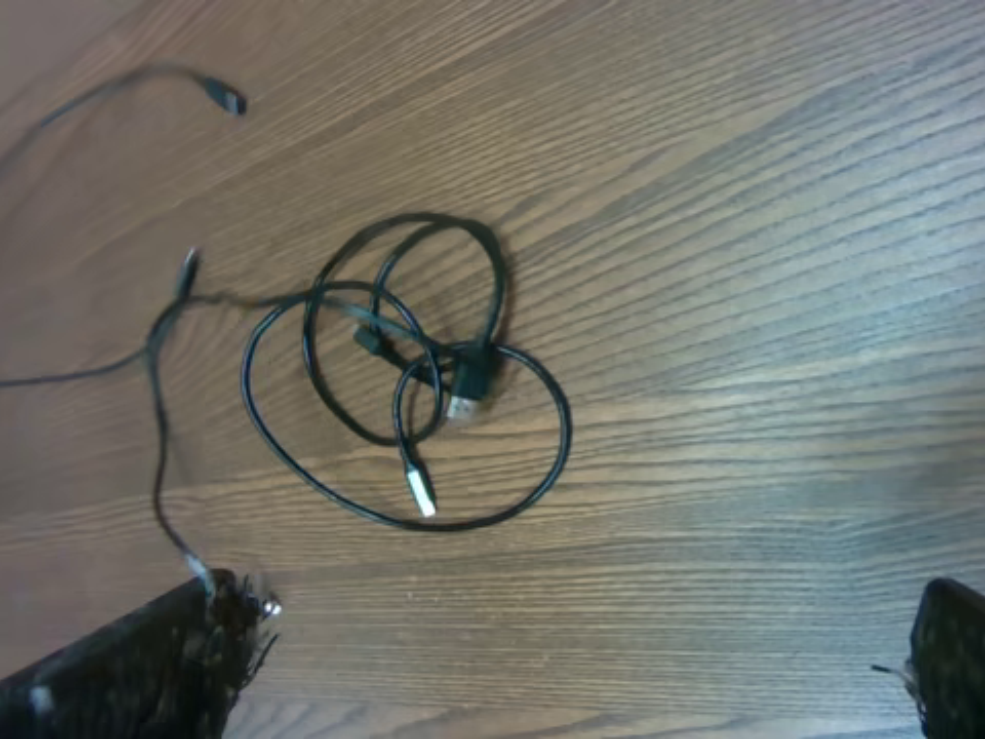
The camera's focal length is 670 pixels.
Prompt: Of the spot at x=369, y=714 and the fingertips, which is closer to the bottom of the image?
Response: the spot at x=369, y=714

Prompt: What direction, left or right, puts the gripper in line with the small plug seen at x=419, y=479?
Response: left

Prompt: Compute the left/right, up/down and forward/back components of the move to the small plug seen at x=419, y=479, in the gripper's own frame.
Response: 10.8 cm left, then 15.9 cm down, then 26.8 cm forward

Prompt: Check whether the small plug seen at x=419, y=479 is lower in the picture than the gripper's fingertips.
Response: no

